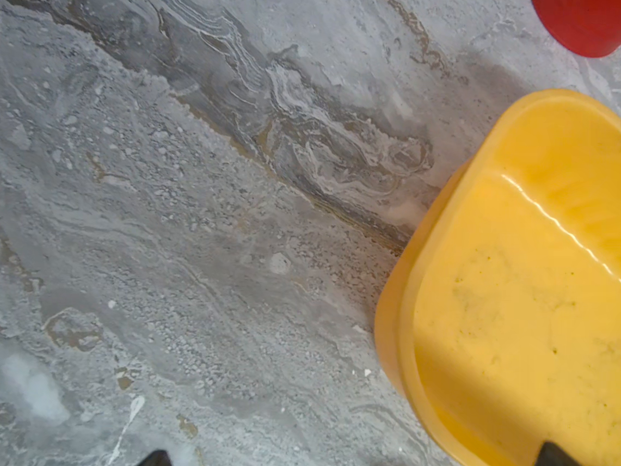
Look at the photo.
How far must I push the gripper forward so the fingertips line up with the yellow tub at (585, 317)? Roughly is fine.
12 centimetres
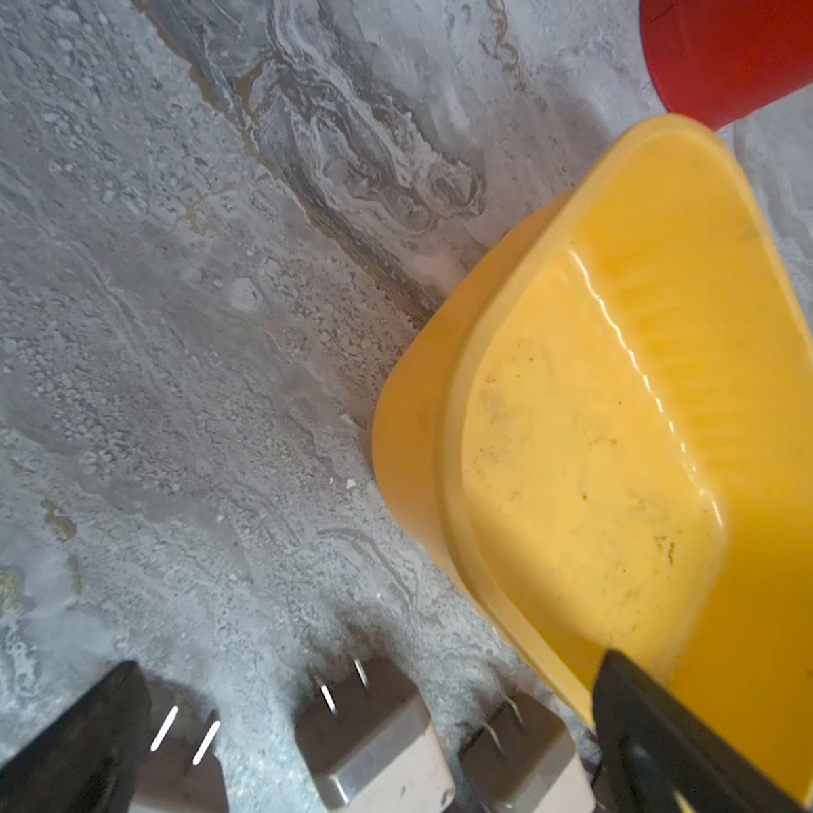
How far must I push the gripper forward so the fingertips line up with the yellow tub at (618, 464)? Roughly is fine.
12 centimetres
